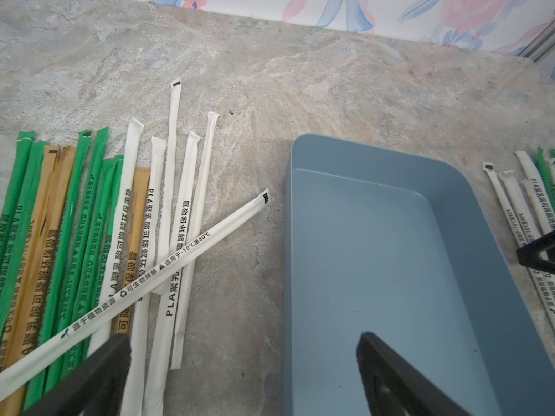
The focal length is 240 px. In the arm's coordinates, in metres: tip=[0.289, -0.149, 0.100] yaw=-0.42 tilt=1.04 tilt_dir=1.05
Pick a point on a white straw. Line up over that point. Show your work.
White straw: at (201, 182)
Spot straight below the gripper: (226, 352)
Offset right in the image ≈ -0.028 m
Offset up in the image ≈ 0.130 m
Image right, in the arm's axes = (cos(yaw), sin(yaw)) = (cos(-0.42), sin(-0.42)) = (0.913, -0.408)
Image up, in the arm's axes = (-sin(yaw), cos(yaw)) = (0.408, 0.913)
Move = offset right × image right + offset up × image up = -0.028 × (0.913, -0.408) + 0.130 × (0.408, 0.913) = (0.027, 0.130) m
New position = tip + move = (0.289, -0.149) + (0.027, 0.130) = (0.316, -0.019) m
Distance to move = √(0.027² + 0.130²) = 0.133 m
Lined up before moving (within 0.02 m)? 0.133 ≥ 0.02, so no
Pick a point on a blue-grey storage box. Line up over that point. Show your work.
Blue-grey storage box: at (396, 266)
Spot straight below the gripper: (226, 352)
Offset right in the image ≈ 0.148 m
Offset up in the image ≈ 0.061 m
Image right, in the arm's axes = (cos(yaw), sin(yaw)) = (cos(-0.42), sin(-0.42)) = (0.913, -0.408)
Image up, in the arm's axes = (-sin(yaw), cos(yaw)) = (0.408, 0.913)
Move = offset right × image right + offset up × image up = 0.148 × (0.913, -0.408) + 0.061 × (0.408, 0.913) = (0.160, -0.005) m
New position = tip + move = (0.289, -0.149) + (0.160, -0.005) = (0.449, -0.154) m
Distance to move = √(0.160² + (-0.005)²) = 0.160 m
Lined up before moving (within 0.02 m)? 0.160 ≥ 0.02, so no
